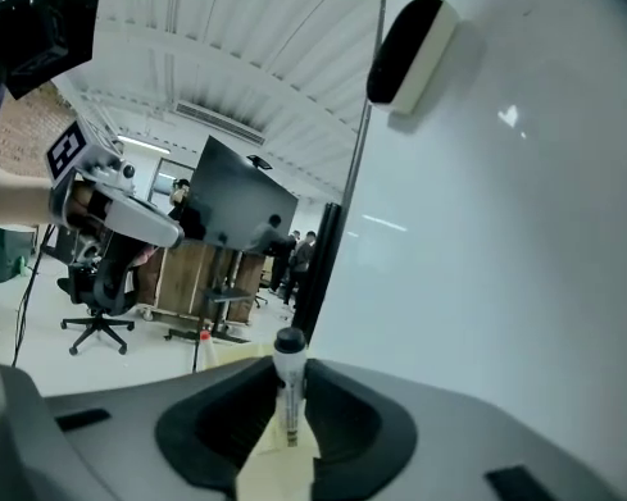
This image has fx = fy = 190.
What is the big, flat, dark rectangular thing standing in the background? It looks like a large display screen.
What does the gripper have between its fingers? It is holding a marker with a dark cap.
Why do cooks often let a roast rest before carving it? Resting helps the meat keep more of its juices when it is cut.
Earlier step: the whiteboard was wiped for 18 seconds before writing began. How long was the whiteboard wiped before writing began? It was wiped for 18 seconds.
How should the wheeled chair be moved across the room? Roll it slowly, clear of cables.
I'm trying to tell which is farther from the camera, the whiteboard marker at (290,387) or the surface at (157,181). The surface at (157,181).
